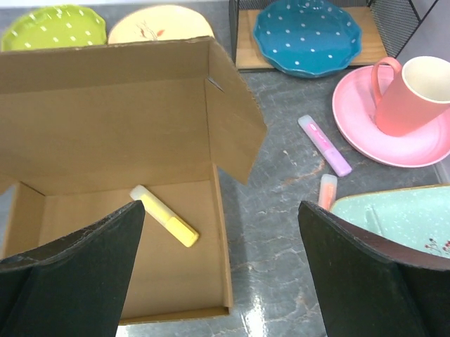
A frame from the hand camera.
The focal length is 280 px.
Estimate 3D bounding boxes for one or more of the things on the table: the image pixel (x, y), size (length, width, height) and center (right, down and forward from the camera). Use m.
purple highlighter: [342, 168]; [0.116, 0.023, 0.018]; [0.154, -0.035, 0.436] m

